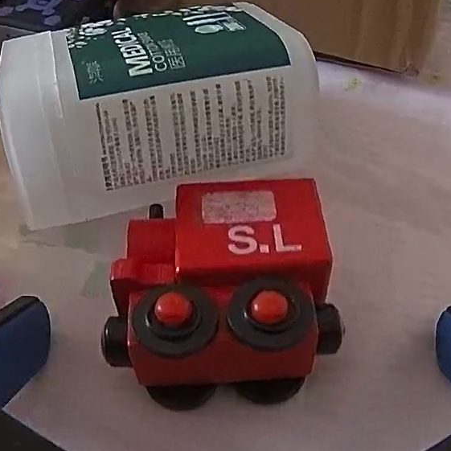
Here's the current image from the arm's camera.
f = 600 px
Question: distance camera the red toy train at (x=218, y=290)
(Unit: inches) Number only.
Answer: 5.2

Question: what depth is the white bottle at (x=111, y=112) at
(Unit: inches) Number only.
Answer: 5.6

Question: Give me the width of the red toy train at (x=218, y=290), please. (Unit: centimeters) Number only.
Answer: 4.9

